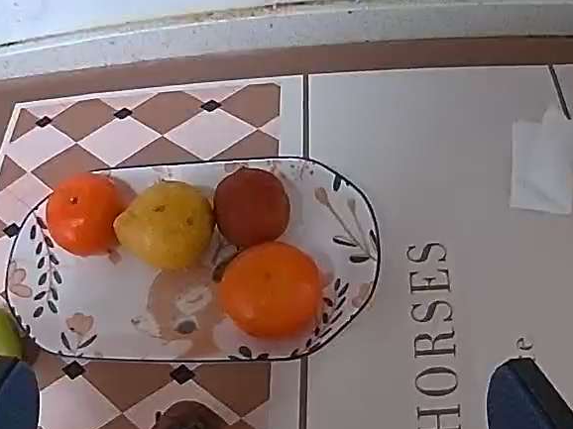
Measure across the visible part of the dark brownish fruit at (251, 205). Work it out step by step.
Actual size ≈ 5.0 cm
Edges: (215, 215), (286, 196)
Apparent size = √((286 − 215)² + (215 − 196)²) = 73 px
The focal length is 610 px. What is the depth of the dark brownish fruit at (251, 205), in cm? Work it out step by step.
Depth = focal length × actual size ÷ apparent size = 610 × 5.0 ÷ 73 = 41.8 cm
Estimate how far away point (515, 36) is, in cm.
54.1
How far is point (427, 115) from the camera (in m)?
0.505
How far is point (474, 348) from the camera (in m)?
0.392
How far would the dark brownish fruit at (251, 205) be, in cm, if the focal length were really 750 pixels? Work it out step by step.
Depth = focal length × actual size ÷ apparent size = 750 × 5.0 ÷ 73 = 51.4 cm
